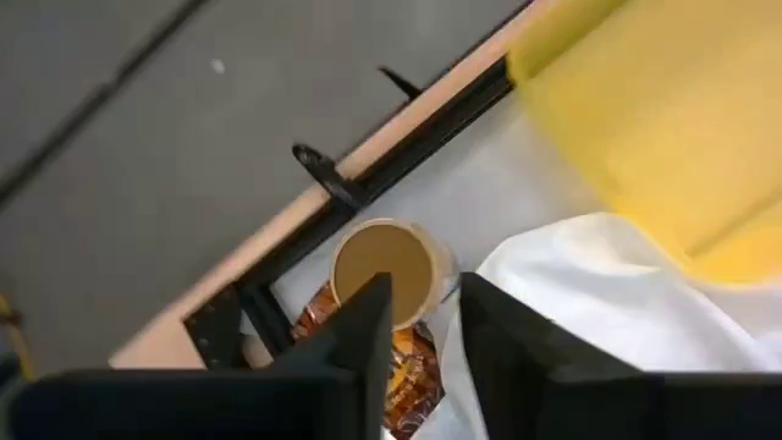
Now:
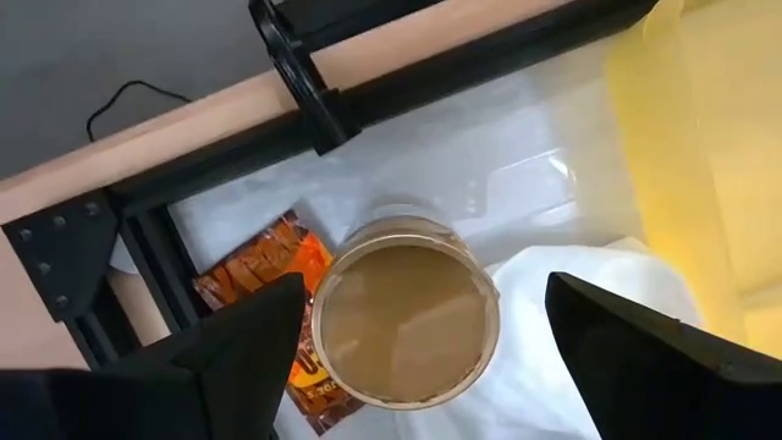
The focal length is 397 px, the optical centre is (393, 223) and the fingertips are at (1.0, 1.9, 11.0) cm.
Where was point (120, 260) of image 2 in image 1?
[244, 327]
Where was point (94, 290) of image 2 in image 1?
[232, 351]
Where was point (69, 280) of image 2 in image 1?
[218, 347]
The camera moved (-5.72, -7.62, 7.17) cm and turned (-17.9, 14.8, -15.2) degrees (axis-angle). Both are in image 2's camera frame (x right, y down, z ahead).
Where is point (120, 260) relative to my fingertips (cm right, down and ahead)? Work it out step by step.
Match in image 1: (244, 327)
Lens distortion: small
With the camera's turn undone = (244, 327) rotated by (17.9, -14.8, 15.2) degrees = (107, 144)
Disparity in y = 144 − 260 = -116 px
Pixels from centre = 144 − 223 = -79 px
Depth = (focal length × move down − pixels from centre × move ahead) ÷ disparity = (397 × (-7.62) − (-79) × 7.17) ÷ (-116) = (-3025.14 − (-566.43)) ÷ (-116) = -2458.71 ÷ (-116) = 21.2 cm
Right of the camera ≈ -14.8 cm
Down from the camera ≈ 2.0 cm
Offset = (right, down, depth) − fingertips = (-14.8, 2.0, 21.2) − (1.0, 1.9, 11.0) = (-15.8, 0.1, 10.2) cm
Is that point where the fingertips would close? no
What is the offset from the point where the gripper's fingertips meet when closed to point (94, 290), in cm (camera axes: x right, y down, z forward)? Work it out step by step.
Match in image 1: (232, 351)
Lens distortion: small
With the camera's turn undone = (232, 351) rotated by (17.9, -14.8, 15.2) degrees = (89, 167)
Disparity in y = 167 − 290 = -123 px
Pixels from centre = 167 − 223 = -56 px
Depth = (focal length × move down − pixels from centre × move ahead) ÷ disparity = (397 × (-7.62) − (-56) × 7.17) ÷ (-123) = (-3025.14 − (-401.52)) ÷ (-123) = -2623.62 ÷ (-123) = 21.3 cm
Right of the camera ≈ -16.2 cm
Down from the camera ≈ 3.7 cm
Offset = (right, down, depth) − fingertips = (-16.2, 3.7, 21.3) − (1.0, 1.9, 11.0) = (-17.2, 1.8, 10.3) cm
Is that point where the fingertips would close? no
